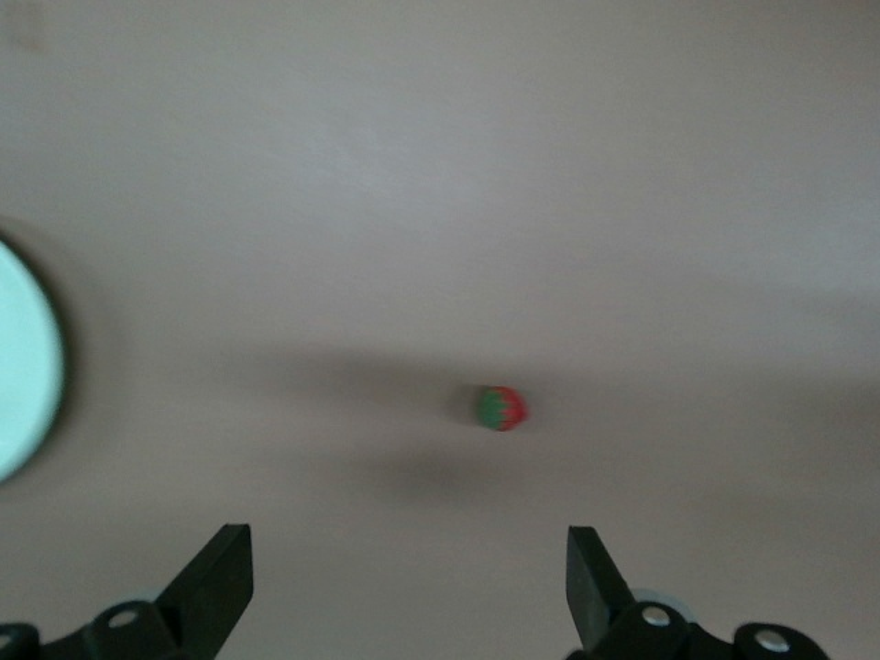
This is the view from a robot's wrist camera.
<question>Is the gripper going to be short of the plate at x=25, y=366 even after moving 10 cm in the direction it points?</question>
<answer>yes</answer>
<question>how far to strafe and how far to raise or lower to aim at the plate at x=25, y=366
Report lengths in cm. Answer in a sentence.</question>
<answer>The offset is 26.0 cm left and 2.7 cm up.</answer>
